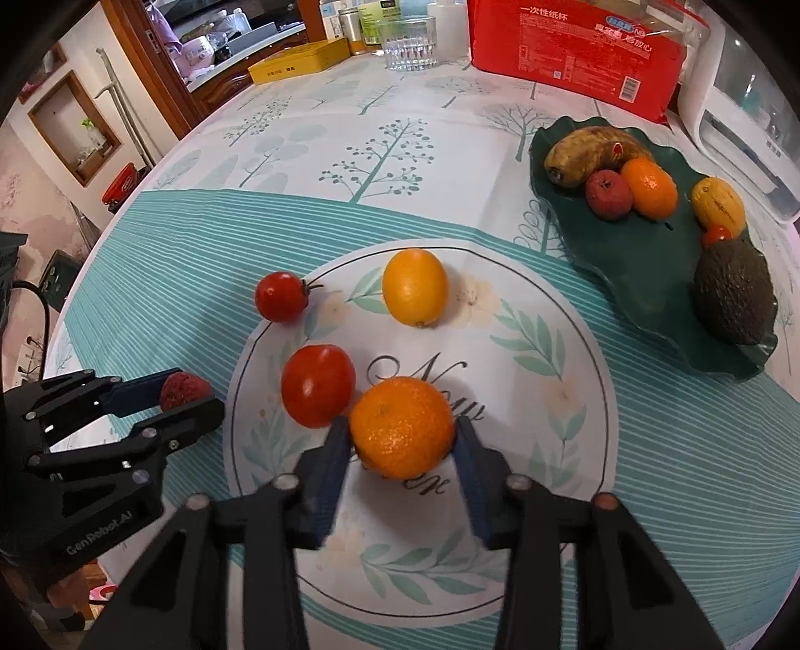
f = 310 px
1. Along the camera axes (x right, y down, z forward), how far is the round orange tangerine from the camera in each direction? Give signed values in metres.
(0.000, 0.028, 0.101)
